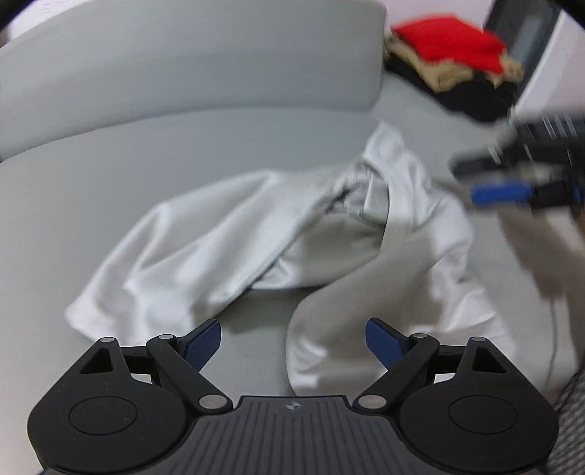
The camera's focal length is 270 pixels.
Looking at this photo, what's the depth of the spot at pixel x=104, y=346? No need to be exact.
Estimated at 8cm.

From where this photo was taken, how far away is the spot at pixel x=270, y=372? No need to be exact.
17cm.

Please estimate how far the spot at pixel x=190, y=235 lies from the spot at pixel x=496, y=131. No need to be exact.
About 50cm apart.

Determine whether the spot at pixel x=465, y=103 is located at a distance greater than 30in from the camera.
No

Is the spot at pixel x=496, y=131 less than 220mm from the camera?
No

